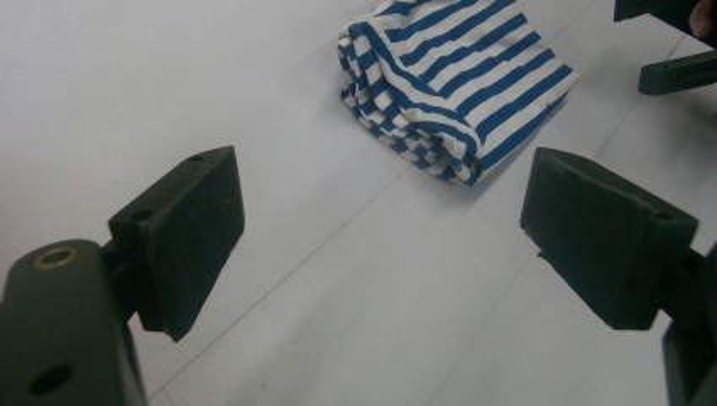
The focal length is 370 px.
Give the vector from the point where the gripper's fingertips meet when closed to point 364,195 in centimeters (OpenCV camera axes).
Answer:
(-0.1, 0.0, 11.4)

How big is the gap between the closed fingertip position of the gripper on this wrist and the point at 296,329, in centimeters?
10.2

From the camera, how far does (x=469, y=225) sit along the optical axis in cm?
22.4

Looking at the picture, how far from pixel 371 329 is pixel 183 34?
0.240 metres

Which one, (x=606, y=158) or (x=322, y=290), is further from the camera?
(x=606, y=158)

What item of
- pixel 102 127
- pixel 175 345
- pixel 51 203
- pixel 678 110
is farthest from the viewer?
pixel 678 110

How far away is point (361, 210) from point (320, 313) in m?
0.064

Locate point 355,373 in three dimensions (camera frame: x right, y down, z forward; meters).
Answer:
(-0.001, 0.080, 0.173)

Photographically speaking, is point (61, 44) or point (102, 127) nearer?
point (102, 127)

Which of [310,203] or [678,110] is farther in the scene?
[678,110]

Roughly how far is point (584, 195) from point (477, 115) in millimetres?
161

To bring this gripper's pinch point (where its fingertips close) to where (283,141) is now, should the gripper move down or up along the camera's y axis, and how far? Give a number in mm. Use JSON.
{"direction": "up", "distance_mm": 34}

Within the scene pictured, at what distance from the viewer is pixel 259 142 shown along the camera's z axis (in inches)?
8.92

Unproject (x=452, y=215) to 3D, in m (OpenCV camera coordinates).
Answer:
(0.058, 0.008, 0.226)

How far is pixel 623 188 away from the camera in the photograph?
0.074 metres

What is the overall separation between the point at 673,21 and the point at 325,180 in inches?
17.36

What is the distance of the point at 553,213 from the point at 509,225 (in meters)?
0.149

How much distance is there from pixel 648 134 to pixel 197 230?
1.175 feet

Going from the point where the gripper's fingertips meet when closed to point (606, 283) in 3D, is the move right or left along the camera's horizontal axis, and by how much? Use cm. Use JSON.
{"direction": "right", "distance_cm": 4.7}

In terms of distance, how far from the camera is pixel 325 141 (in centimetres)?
23.6

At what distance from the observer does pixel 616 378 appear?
7.72 inches

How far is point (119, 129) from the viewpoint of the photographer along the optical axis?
0.706 ft

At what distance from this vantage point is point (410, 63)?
0.253 meters

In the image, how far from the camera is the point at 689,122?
1.042 ft

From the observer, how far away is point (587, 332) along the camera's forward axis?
0.206 metres

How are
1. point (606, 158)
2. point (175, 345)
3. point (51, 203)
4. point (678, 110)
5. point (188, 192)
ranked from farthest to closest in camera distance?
point (678, 110), point (606, 158), point (51, 203), point (175, 345), point (188, 192)

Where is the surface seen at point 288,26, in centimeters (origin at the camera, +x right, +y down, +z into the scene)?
(-5.5, -13.9, 28.6)
